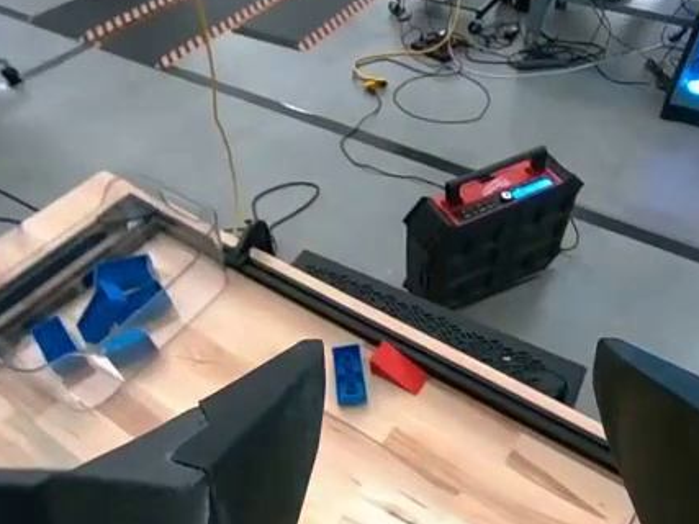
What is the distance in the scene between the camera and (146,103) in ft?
8.51

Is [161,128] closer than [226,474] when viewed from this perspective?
No

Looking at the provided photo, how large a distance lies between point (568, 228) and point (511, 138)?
58.9 centimetres

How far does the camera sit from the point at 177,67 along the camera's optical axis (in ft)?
9.16

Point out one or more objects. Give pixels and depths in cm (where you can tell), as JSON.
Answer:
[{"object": "blue block", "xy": [349, 374], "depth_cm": 57.3}, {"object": "clear container", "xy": [0, 326]}, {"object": "red block", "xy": [398, 369], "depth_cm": 58.1}]

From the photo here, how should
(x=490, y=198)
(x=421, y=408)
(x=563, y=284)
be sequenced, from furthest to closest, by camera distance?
(x=563, y=284) > (x=490, y=198) > (x=421, y=408)

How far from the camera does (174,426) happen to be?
71 mm

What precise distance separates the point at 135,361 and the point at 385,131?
1.91 m

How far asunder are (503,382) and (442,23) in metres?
2.79

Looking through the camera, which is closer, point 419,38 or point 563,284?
point 563,284

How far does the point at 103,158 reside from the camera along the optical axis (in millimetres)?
2327

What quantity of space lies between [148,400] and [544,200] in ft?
3.99

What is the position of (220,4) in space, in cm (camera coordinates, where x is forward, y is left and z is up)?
(325.6, 75.6, 153.1)

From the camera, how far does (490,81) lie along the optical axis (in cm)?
260.0

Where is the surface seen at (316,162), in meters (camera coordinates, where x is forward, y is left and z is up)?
(2.234, 0.128, 0.410)

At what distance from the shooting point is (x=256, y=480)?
0.07 meters

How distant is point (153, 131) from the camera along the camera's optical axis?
2439 mm

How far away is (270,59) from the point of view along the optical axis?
2.83 meters
